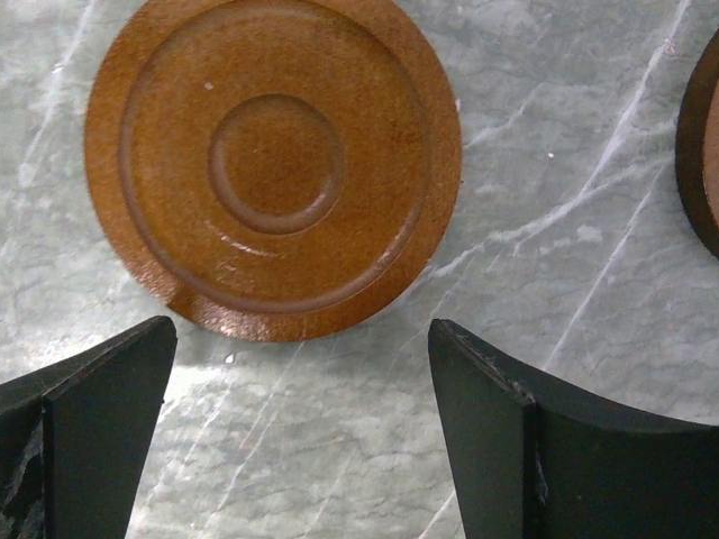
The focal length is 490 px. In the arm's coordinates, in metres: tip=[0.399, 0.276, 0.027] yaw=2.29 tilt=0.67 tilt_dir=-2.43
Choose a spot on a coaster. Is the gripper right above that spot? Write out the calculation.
Coaster: pixel (273, 122)
Spot straight below the gripper: (302, 320)
Offset right in the image: about -0.008 m
Offset up in the image: about 0.061 m
Image right, in the arm's axes = (cos(yaw), sin(yaw)) = (cos(2.29), sin(2.29)) = (-0.659, 0.752)
Image up, in the arm's axes = (-sin(yaw), cos(yaw)) = (-0.752, -0.659)
Move = offset right * image right + offset up * image up = -0.008 * (-0.659, 0.752) + 0.061 * (-0.752, -0.659) = (-0.041, -0.046) m
Target = tip + move = (0.399, 0.276) + (-0.041, -0.046) = (0.358, 0.230) m
Distance to move = sqrt((-0.041)^2 + (-0.046)^2) = 0.062 m
Lined up (within 0.02 m)? 0.062 >= 0.02, so no
